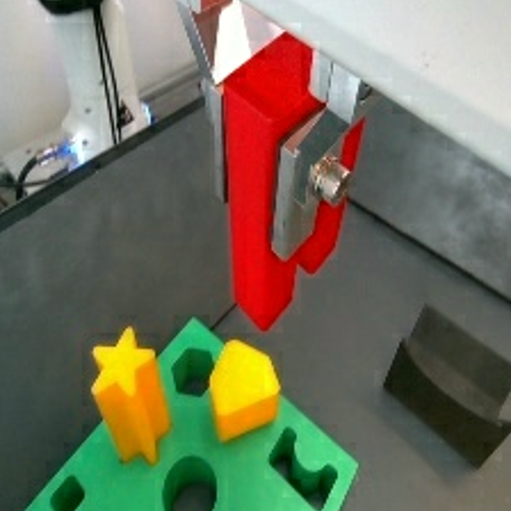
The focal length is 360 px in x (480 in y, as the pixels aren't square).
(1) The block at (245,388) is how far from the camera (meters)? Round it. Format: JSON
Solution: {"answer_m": 0.34}
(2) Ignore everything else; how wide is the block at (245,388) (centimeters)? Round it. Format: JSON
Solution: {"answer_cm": 7}
